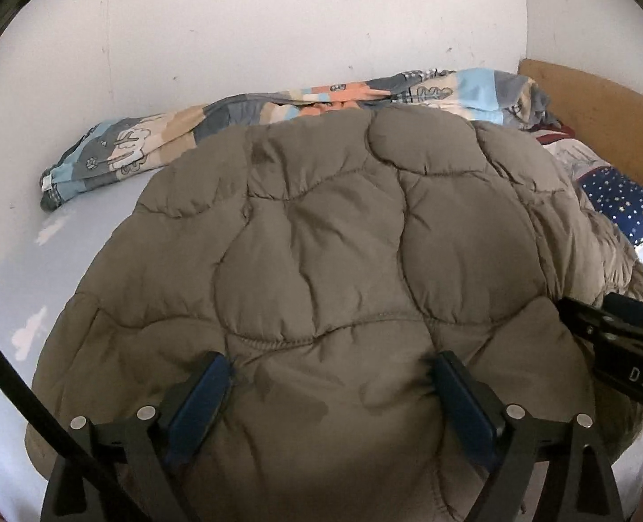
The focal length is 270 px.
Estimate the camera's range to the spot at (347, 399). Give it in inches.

3.5

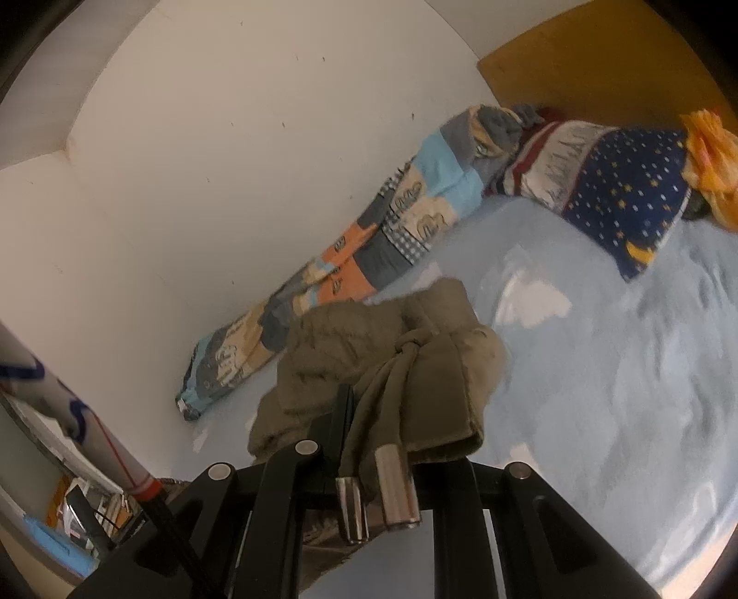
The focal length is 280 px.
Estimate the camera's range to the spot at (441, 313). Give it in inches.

17.1

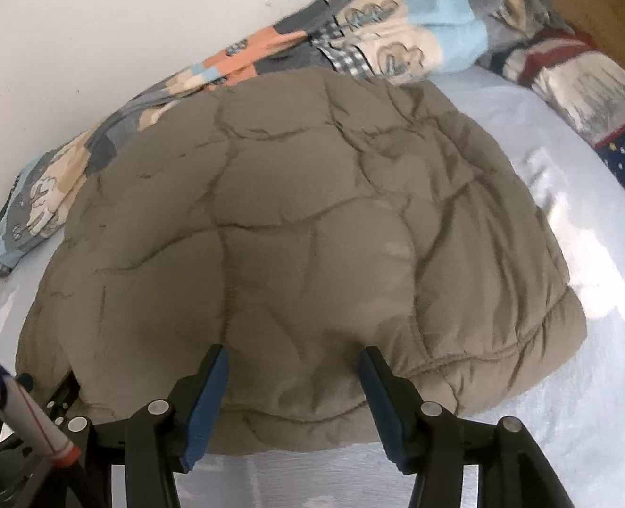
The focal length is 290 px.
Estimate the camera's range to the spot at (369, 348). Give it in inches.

4.3

